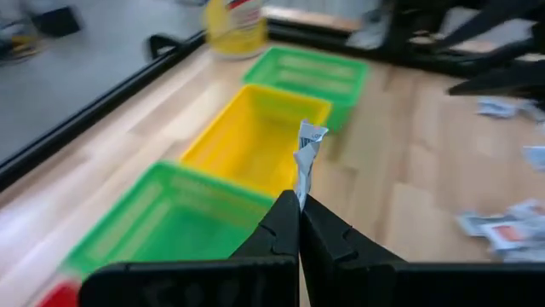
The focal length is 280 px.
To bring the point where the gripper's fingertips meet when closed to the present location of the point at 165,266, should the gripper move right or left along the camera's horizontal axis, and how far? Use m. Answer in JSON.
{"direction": "left", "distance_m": 0.024}

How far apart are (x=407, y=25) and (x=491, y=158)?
10.21 inches

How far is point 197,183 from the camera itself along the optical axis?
25.8cm

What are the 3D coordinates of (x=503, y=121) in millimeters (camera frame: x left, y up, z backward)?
(-334, 50, -399)

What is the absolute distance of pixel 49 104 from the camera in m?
1.882

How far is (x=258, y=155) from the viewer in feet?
1.142

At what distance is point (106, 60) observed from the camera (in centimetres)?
230.7

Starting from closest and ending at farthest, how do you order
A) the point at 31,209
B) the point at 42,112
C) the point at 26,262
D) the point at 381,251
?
the point at 381,251
the point at 26,262
the point at 31,209
the point at 42,112

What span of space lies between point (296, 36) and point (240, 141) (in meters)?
0.309

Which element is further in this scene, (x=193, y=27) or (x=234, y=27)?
(x=193, y=27)

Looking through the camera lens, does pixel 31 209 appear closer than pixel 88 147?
Yes

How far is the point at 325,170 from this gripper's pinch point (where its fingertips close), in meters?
0.230

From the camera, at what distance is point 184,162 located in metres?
0.267

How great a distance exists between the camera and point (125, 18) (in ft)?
9.617

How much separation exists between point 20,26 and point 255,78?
3.305 meters

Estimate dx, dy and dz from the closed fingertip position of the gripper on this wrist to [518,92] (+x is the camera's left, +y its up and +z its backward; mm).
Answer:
(-139, 58, -58)

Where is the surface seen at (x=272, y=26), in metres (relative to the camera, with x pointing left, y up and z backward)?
(0.004, 0.277, -0.590)

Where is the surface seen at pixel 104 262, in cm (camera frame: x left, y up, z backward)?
(13.9, -8.7, -22.3)

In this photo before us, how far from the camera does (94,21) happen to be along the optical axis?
2866 millimetres

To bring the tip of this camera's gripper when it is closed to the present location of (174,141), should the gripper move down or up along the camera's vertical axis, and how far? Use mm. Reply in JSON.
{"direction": "up", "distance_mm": 38}

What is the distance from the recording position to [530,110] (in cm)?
41.0

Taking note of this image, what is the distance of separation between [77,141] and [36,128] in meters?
1.834

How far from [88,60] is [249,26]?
8.052 ft

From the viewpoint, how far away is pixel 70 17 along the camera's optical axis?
2603mm

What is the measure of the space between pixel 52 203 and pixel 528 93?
16.98 inches

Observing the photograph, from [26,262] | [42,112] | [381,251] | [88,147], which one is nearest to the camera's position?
[381,251]

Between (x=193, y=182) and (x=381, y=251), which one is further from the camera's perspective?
(x=193, y=182)
